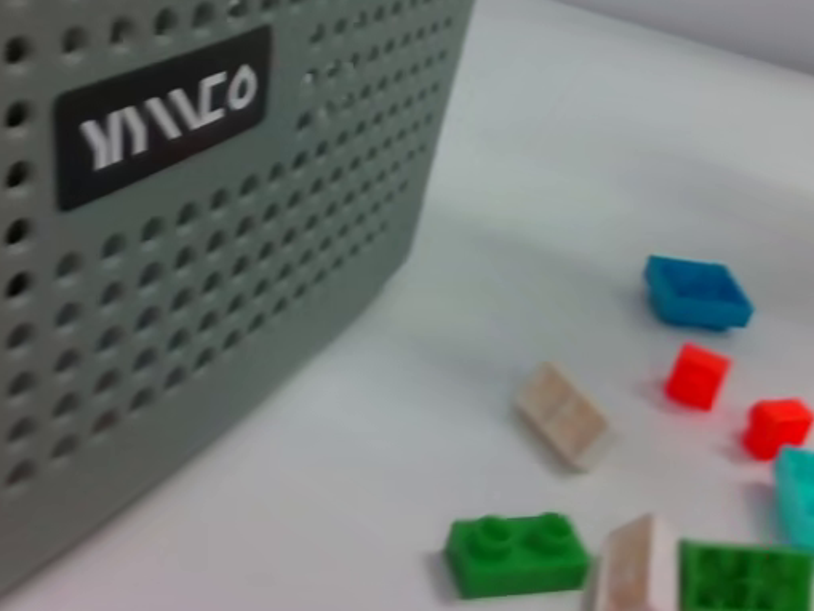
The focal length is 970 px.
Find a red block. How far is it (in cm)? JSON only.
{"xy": [694, 383], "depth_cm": 31.3}
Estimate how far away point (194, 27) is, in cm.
17.9
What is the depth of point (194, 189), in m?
0.198
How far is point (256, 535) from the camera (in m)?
0.235
